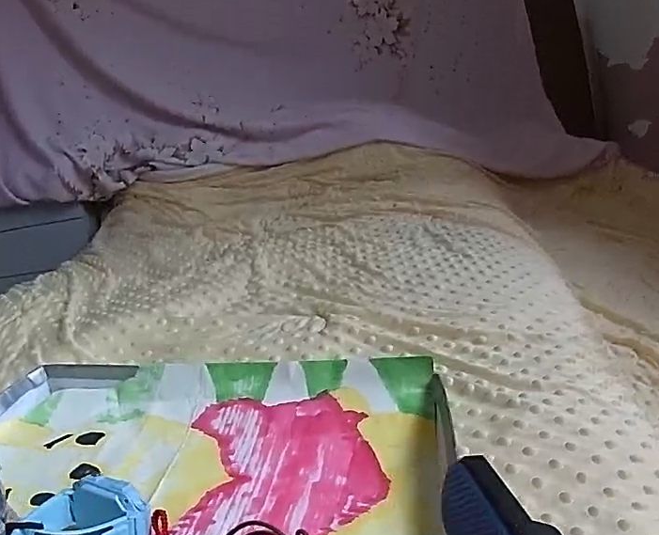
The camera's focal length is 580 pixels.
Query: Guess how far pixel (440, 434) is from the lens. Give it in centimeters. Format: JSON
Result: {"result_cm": 37.9}
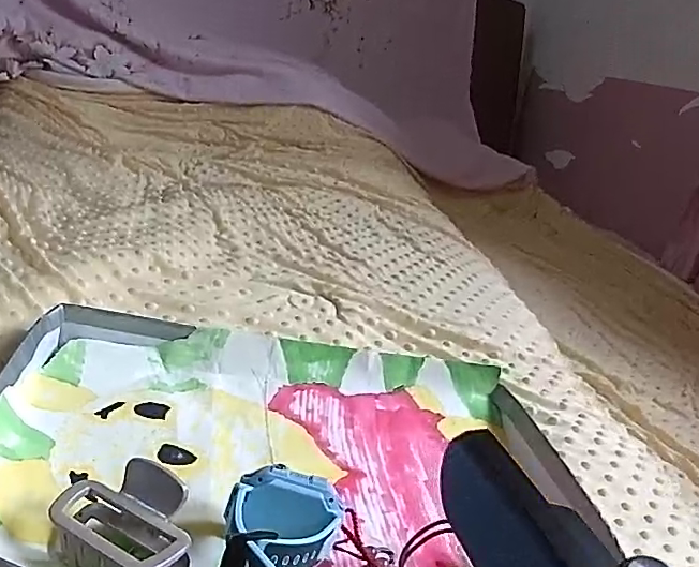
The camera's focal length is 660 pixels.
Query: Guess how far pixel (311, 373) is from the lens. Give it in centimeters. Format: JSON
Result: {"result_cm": 47.5}
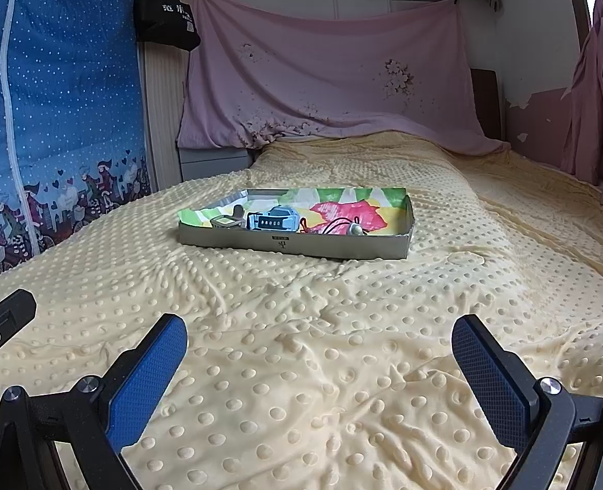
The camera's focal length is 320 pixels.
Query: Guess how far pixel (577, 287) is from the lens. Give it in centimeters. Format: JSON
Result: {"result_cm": 35.5}
